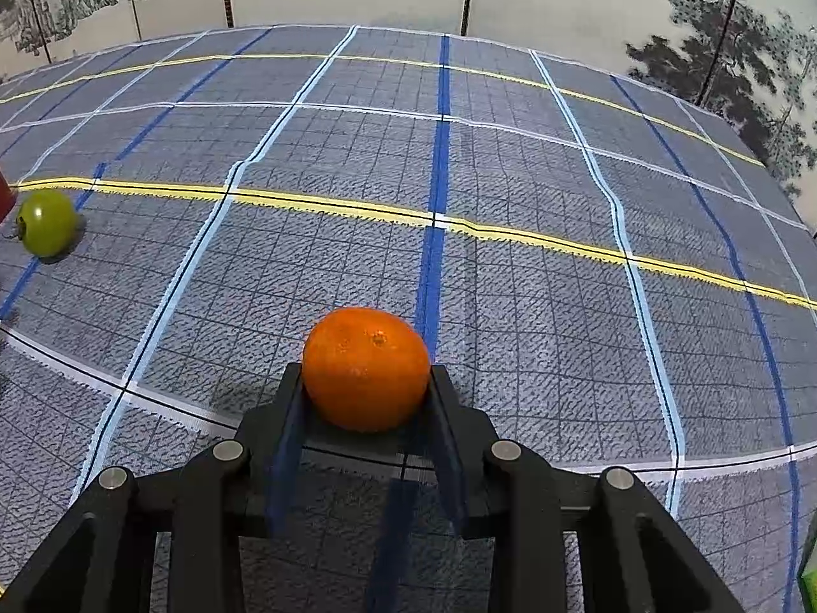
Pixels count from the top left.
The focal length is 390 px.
Q1. To tow the green tomato at column 46, row 219 toward the nearer side edge of the picture, do you pull it right?
A1. no

Q2. In image coordinates where x increases rightward, what sign, negative or positive, does the horizontal displacement from the green tomato at column 46, row 219 to the mandarin at column 365, row 360 have?
A2. positive

Q3. Is `depth(the green tomato at column 46, row 219) - depth(the mandarin at column 365, row 360)` positive or negative?
A3. positive

Q4. If this picture were rotated 90 degrees counterclockwise, which of the green tomato at column 46, row 219 or the mandarin at column 365, row 360 would be further left?
A4. the green tomato

